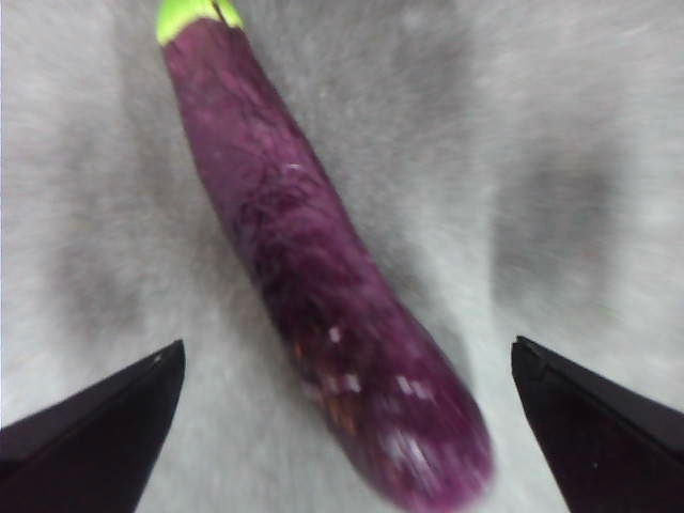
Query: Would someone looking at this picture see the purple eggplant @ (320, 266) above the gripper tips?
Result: yes
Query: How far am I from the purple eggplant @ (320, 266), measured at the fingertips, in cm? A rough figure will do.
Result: 3
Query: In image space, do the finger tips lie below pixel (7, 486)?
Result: no
